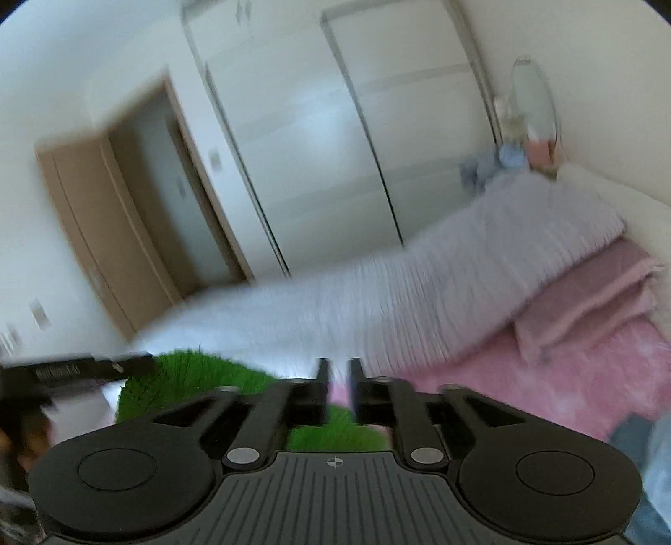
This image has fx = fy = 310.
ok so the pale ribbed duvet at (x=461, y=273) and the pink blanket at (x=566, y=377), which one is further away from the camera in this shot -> the pale ribbed duvet
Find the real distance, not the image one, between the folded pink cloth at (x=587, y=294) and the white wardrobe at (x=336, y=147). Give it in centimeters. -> about 151 centimeters
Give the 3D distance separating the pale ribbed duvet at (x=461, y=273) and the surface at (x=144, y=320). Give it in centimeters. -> about 189 centimeters
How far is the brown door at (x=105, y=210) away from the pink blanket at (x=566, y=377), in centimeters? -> about 244 centimeters
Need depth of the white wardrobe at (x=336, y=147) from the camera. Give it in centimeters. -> about 165 centimeters
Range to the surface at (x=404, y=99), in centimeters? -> about 147 centimeters
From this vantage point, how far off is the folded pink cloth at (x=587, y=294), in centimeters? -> about 52 centimeters
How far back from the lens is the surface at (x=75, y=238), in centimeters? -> about 139 centimeters
